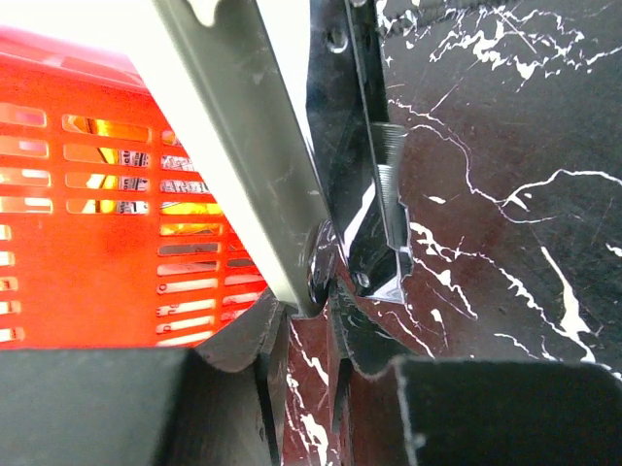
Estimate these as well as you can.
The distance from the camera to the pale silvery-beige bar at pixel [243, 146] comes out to 8.3 cm.
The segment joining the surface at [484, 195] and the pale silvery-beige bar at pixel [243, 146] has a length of 12.6 cm.
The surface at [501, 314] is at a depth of 16.4 cm.
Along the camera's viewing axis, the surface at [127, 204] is 22.7 cm out.
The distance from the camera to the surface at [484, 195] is 16.9 cm.
